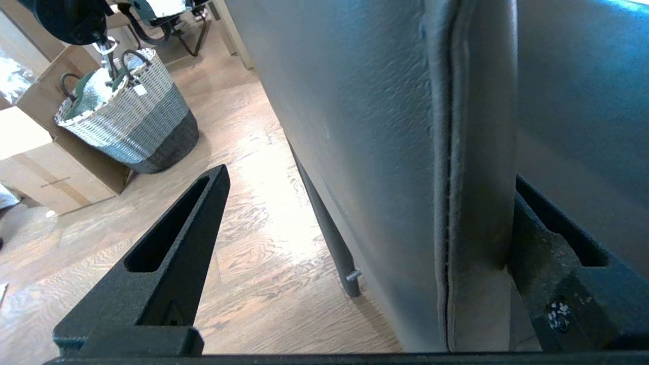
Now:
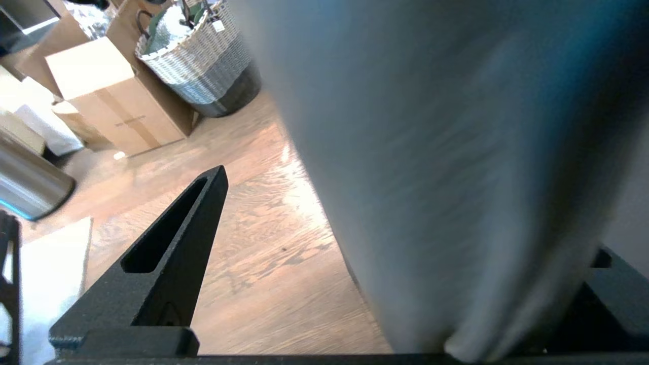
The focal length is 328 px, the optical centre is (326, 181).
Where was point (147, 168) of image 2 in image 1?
[74, 228]
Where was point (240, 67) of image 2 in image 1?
[170, 125]
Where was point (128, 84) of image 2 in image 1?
[46, 149]
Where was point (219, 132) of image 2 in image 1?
[149, 190]
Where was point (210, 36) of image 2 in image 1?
[131, 100]
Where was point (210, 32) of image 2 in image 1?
[131, 96]
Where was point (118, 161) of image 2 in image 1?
[48, 220]
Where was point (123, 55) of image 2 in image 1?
[38, 122]
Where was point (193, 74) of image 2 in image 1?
[115, 137]
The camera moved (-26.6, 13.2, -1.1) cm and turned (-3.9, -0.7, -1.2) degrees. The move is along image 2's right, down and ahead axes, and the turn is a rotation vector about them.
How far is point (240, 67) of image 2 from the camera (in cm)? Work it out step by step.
In image 1: (170, 125)
Lens distortion: small
Without the rotation = (170, 125) rotated by (3.9, 0.7, 1.2) degrees = (174, 99)
Shift in x = 174 - 240 = -66 px
Pixels from centre = 174 - 326 = -152 px
Depth = (focal length × move right - pixels from centre × move ahead) / shift = (328 × (-26.6) - (-152) × (-1.1)) / (-66) = (-8724.8 - 167.2) / (-66) = -8892 / (-66) = 134.7 cm
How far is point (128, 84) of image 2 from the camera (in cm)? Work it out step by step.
In image 1: (46, 149)
Lens distortion: small
Without the rotation = (46, 149) rotated by (3.9, 0.7, 1.2) degrees = (51, 121)
Shift in x = 51 - 128 = -77 px
Pixels from centre = 51 - 326 = -275 px
Depth = (focal length × move right - pixels from centre × move ahead) / shift = (328 × (-26.6) - (-275) × (-1.1)) / (-77) = (-8724.8 - 302.5) / (-77) = -9027.3 / (-77) = 117.2 cm
